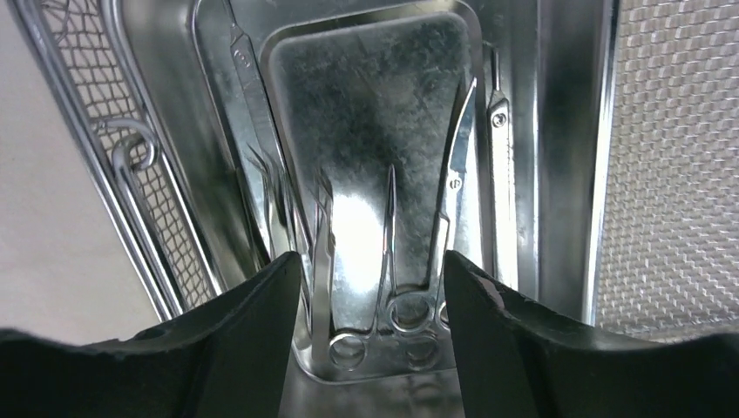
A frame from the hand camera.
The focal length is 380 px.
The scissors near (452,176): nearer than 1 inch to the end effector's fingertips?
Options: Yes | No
No
